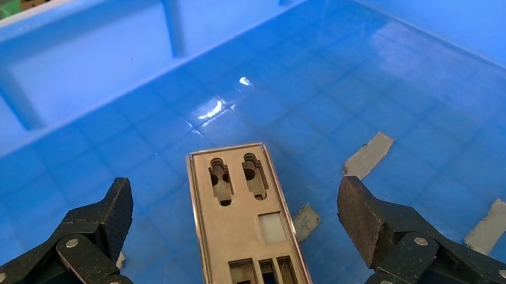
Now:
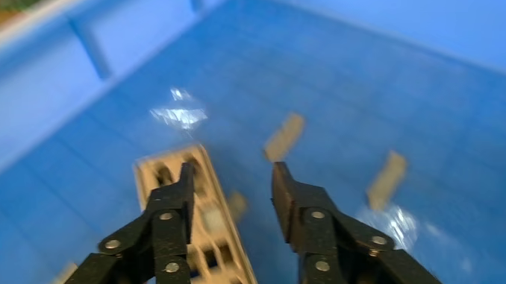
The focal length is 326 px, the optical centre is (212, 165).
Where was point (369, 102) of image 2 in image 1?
[467, 134]
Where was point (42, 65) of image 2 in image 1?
[120, 27]
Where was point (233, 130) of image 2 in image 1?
[310, 135]
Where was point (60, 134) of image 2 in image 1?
[120, 105]
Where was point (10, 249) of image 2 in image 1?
[50, 216]
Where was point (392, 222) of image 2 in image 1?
hidden
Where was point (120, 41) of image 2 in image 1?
[201, 19]
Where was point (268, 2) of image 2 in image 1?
[358, 9]
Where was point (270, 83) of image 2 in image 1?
[355, 94]
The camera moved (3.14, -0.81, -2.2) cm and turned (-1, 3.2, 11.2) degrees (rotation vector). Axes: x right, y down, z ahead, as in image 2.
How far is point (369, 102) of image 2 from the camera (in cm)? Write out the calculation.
Same point in image 1: (467, 134)
Lens distortion: small
With the camera's turn undone = (467, 134) rotated by (1, -3.2, -11.2) degrees = (429, 84)
Shift in x = 429 - 369 = 60 px
Pixels from centre = 429 - 212 = 217 px
Depth = (focal length * move right - pixels from centre * move ahead) / shift = (326 * 3.14 - 217 * (-2.2)) / 60 = (1023.64 - (-477.4)) / 60 = 1501.04 / 60 = 25.0 cm
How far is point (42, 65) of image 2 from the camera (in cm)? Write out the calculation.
Same point in image 1: (120, 27)
Lens distortion: small
With the camera's turn undone = (120, 27) rotated by (1, -3.2, -11.2) degrees = (73, 40)
Shift in x = 73 - 42 = 31 px
Pixels from centre = 73 - 212 = -139 px
Depth = (focal length * move right - pixels from centre * move ahead) / shift = (326 * 3.14 - (-139) * (-2.2)) / 31 = (1023.64 - 305.8) / 31 = 717.84 / 31 = 23.2 cm
